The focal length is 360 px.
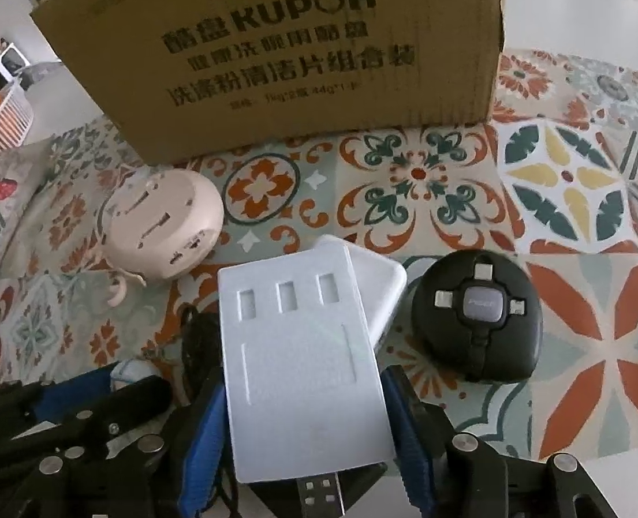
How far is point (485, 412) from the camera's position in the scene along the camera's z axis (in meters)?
0.13

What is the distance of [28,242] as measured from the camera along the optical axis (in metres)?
0.26

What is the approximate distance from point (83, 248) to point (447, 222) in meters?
0.25

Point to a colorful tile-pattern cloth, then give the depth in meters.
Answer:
[589, 209], 0.153 meters

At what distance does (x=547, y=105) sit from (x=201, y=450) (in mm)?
266

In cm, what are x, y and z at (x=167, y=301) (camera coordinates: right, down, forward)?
(-8.4, 2.3, 18.5)

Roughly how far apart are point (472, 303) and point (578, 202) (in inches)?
4.11

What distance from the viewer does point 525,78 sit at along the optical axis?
204 mm

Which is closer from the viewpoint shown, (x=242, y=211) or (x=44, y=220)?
(x=242, y=211)

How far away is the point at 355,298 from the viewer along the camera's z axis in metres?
0.11

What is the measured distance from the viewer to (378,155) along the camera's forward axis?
0.20m

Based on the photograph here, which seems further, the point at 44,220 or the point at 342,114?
the point at 44,220

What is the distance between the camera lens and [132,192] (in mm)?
182

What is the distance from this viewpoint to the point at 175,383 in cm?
16.2

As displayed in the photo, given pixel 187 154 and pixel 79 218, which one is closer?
pixel 187 154

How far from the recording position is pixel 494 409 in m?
0.13

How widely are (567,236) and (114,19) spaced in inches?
9.79

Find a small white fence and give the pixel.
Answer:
[8,123]

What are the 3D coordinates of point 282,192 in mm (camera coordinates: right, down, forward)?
(-20, -38, 199)
